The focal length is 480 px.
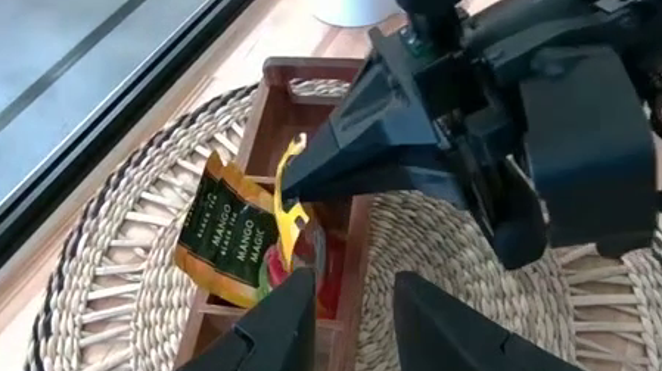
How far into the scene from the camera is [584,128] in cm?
14.5

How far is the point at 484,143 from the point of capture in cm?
18.2

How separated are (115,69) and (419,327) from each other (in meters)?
1.847

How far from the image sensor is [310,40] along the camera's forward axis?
41.0 centimetres

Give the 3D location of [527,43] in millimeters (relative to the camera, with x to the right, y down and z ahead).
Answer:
(68, -50, 171)

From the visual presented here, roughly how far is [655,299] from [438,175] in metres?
0.156

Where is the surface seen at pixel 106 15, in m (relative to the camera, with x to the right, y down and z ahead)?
(-0.883, -0.670, 1.889)

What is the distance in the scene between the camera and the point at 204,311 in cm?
22.0

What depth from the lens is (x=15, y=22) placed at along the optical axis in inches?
75.50

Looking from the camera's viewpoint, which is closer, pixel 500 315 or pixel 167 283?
pixel 500 315

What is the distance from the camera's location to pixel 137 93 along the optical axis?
0.368 meters

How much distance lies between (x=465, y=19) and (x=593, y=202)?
0.283 ft

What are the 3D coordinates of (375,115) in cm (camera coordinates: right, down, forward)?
(1.7, -2.7, 19.1)

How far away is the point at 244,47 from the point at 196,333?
0.270 metres

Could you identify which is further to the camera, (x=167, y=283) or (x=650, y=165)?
(x=167, y=283)

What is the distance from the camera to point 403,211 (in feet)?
0.992

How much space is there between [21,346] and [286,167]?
0.652ft

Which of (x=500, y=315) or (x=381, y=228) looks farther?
(x=381, y=228)

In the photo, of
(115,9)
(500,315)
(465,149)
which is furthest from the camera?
(115,9)

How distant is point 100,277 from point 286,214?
0.149 metres

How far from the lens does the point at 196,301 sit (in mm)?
225

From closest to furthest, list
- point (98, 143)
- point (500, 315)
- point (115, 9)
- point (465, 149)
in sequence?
point (465, 149)
point (500, 315)
point (98, 143)
point (115, 9)

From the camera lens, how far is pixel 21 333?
276 millimetres
